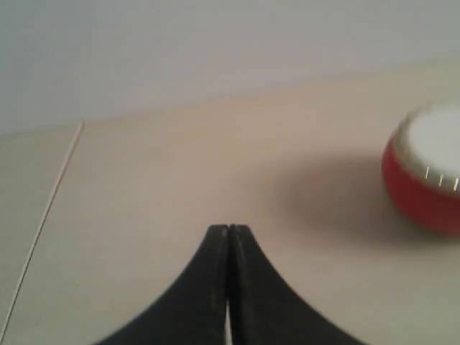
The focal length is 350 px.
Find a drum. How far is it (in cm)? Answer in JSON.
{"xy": [420, 161], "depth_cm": 32.1}
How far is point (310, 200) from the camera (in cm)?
44.5
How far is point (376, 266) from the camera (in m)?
0.371
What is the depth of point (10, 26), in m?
0.531
